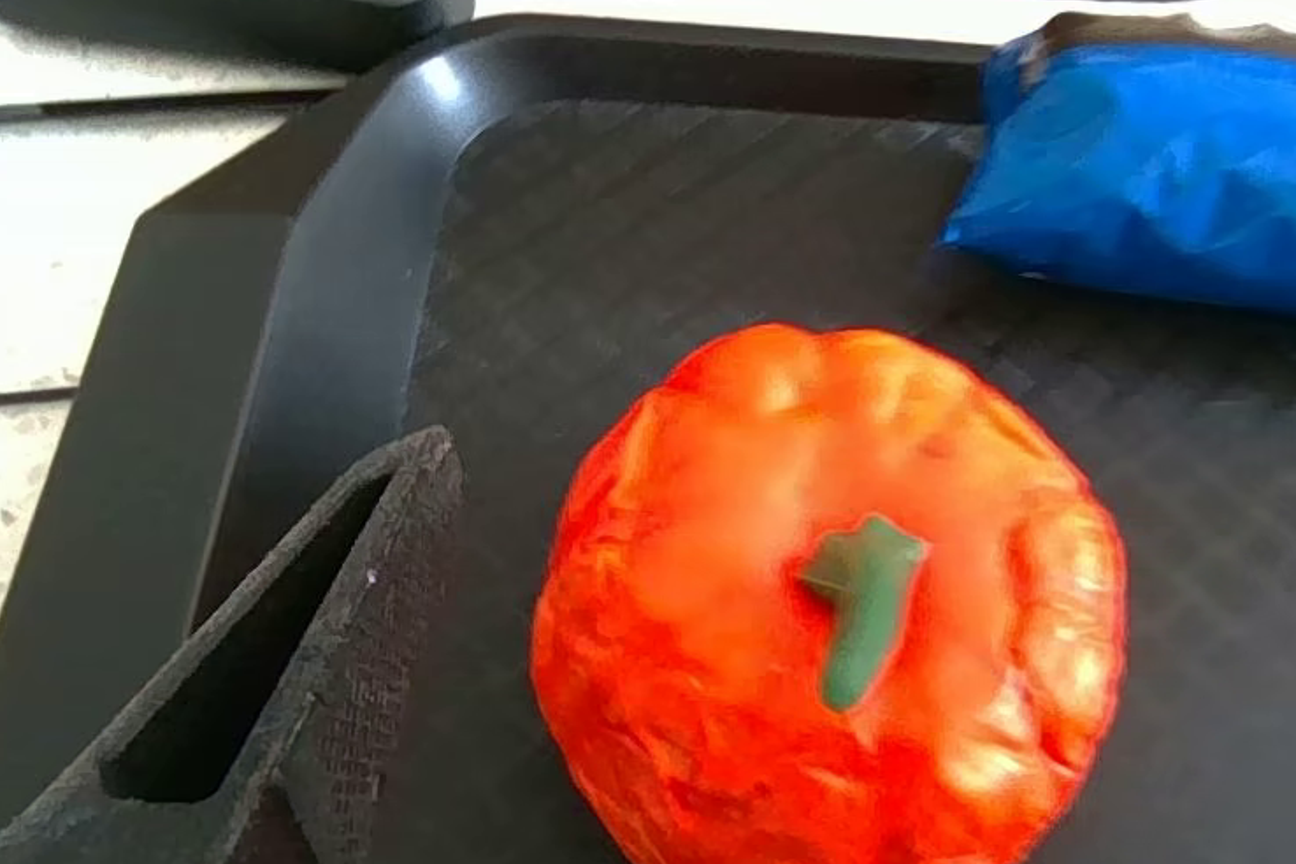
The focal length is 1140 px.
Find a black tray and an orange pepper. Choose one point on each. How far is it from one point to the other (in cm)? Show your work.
Black tray: at (250, 266), depth: about 18.4 cm
Orange pepper: at (829, 626), depth: about 12.9 cm
Offset in the image plane: about 10.7 cm
Depth offset = 18.4 - 12.9 = 5.5 cm
Distance = sqrt(offset in the image plane^2 + depth offset^2) = sqrt(10.7^2 + 5.5^2) = 12.0 cm
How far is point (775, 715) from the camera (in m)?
0.127
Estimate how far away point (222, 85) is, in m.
0.238
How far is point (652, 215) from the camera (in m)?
0.228
